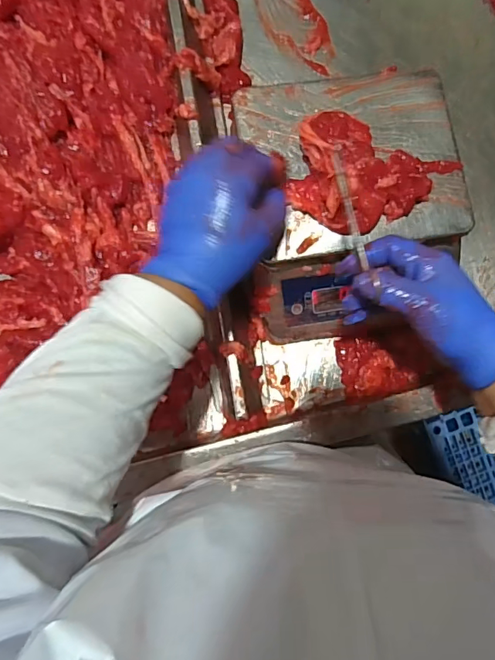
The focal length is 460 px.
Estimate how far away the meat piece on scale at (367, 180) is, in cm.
45.0
